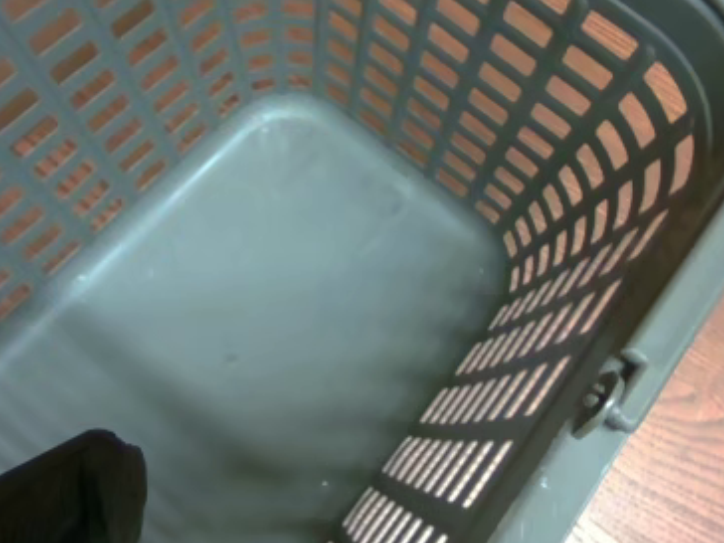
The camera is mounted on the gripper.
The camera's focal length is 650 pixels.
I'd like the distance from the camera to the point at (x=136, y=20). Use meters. 0.360
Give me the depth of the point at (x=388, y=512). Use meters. 0.311
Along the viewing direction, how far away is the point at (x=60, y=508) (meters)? 0.086
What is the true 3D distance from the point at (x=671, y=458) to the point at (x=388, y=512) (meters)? 0.249
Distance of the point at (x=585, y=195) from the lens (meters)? 0.329
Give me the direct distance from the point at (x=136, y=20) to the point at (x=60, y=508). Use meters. 0.331
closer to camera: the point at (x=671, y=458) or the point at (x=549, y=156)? point at (x=549, y=156)
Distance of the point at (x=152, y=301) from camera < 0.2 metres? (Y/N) N
